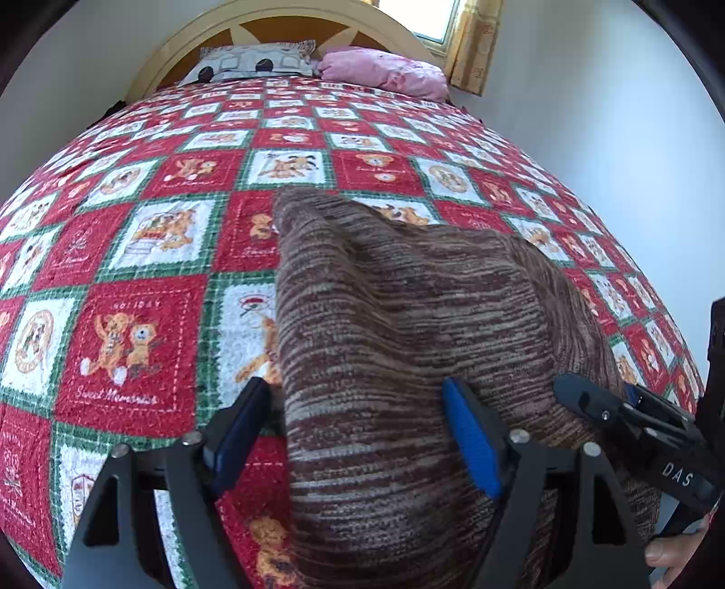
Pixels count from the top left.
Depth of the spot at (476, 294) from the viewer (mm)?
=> 135
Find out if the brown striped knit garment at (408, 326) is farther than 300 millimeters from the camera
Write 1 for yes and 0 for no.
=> 0
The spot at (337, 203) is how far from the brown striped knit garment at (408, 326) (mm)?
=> 79
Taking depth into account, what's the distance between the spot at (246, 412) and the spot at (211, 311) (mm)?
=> 71
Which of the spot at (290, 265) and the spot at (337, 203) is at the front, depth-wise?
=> spot at (290, 265)
